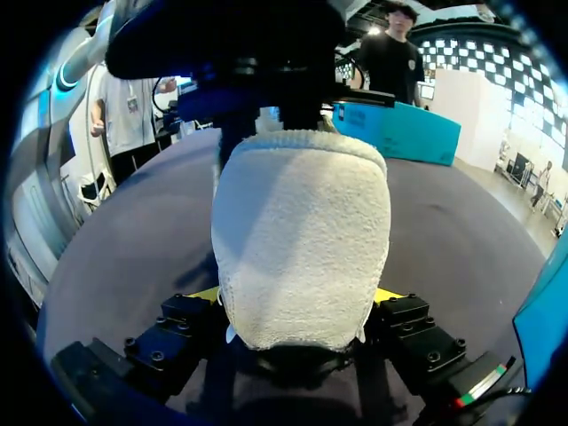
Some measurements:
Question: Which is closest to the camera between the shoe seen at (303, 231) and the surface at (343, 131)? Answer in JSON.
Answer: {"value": "shoe seen at (303, 231)"}

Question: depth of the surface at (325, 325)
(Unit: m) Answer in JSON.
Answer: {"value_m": 0.061}

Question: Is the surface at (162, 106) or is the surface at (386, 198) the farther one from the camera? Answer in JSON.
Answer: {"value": "surface at (162, 106)"}

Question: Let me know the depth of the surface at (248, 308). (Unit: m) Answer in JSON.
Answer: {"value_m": 0.061}

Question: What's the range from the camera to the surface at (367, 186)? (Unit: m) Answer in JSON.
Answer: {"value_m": 0.057}

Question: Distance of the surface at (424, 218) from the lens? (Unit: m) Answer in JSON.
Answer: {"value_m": 0.206}

